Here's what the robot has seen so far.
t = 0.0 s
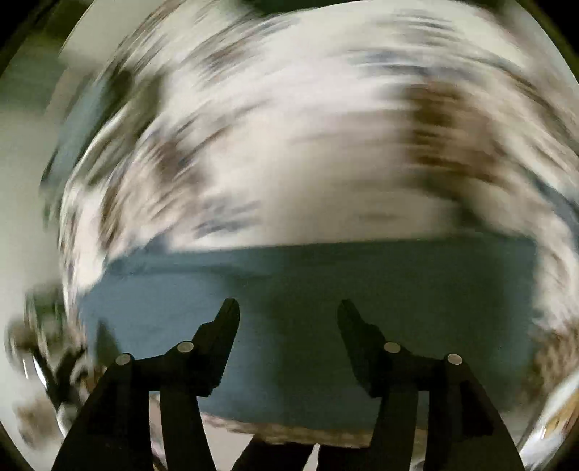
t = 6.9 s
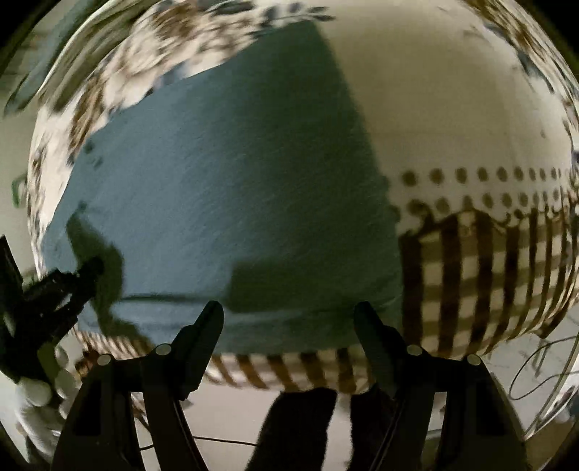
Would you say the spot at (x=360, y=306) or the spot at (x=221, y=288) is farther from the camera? spot at (x=221, y=288)
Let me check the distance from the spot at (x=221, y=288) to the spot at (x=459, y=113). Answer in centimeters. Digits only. 18.7
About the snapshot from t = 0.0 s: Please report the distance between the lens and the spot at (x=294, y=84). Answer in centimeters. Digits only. 10.9
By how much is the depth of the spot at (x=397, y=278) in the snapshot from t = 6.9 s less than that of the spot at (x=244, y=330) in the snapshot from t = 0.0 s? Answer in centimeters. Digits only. 3.0
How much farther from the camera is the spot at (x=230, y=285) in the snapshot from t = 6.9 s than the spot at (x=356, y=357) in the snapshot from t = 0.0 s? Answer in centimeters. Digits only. 5.9
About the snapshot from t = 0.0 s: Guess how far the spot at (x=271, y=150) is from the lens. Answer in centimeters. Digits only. 11.3
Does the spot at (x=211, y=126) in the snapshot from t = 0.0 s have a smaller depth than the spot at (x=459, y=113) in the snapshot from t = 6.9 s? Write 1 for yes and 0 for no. 0
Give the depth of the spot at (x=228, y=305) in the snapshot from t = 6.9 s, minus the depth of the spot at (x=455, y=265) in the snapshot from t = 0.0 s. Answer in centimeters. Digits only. 3.2
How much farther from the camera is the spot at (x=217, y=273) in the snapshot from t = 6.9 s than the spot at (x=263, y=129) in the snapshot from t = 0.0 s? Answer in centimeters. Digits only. 2.5
